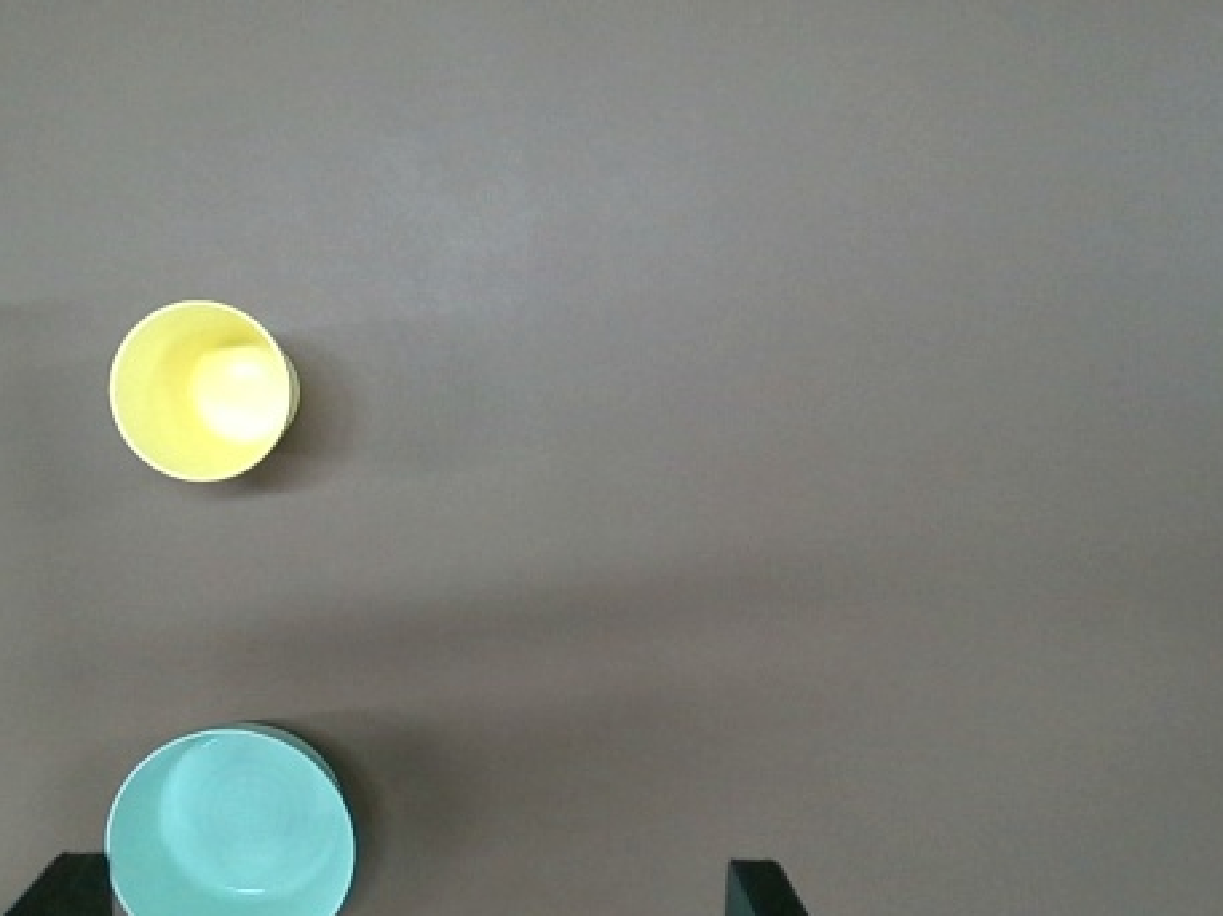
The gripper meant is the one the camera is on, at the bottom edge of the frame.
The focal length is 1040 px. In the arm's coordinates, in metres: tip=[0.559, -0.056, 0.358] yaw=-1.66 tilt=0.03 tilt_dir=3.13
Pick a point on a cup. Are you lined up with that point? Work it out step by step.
Cup: at (199, 384)
Going straight down, the gripper lands at: (469, 519)
Gap right in the picture ≈ -0.134 m
Gap up in the picture ≈ 0.071 m
Picture right, in the arm's axes = (cos(yaw), sin(yaw)) = (cos(-1.66), sin(-1.66)) = (-0.089, -0.996)
Picture up, in the arm's axes = (-sin(yaw), cos(yaw)) = (0.996, -0.089)
Move = gap right × picture right + gap up × picture up = -0.134 × (-0.089, -0.996) + 0.071 × (0.996, -0.089) = (0.083, 0.127) m
Target = tip + move = (0.559, -0.056) + (0.083, 0.127) = (0.642, 0.071) m
Length of the move = √(0.083² + 0.127²) = 0.152 m
Lined up (within 0.02 m)? 0.152 ≥ 0.02, so no
